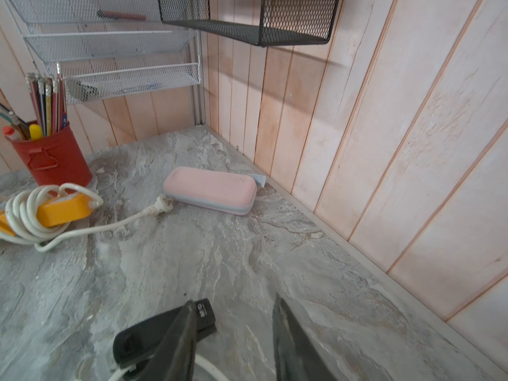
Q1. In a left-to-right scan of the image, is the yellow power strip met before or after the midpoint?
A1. Before

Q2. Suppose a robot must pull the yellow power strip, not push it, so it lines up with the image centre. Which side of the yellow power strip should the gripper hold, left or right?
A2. Right

